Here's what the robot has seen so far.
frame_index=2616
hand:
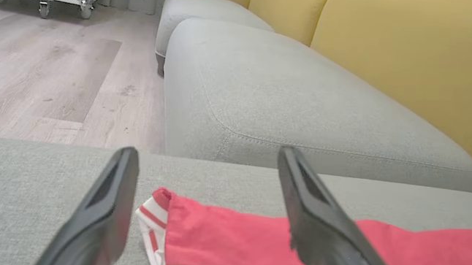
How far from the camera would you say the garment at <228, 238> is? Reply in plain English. Depth: 20.9 centimeters.
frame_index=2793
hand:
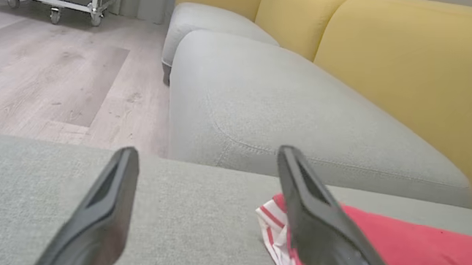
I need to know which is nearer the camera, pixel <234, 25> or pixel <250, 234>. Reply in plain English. Pixel <250, 234>, it seems.
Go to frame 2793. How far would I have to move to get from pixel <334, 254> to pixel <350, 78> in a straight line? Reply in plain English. roughly 134.1 centimeters
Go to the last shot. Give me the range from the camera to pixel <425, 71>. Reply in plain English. About 98.4 centimeters from the camera.
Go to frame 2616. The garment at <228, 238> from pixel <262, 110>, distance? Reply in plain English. I'd say 41.3 centimeters.
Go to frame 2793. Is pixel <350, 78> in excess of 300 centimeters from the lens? No.
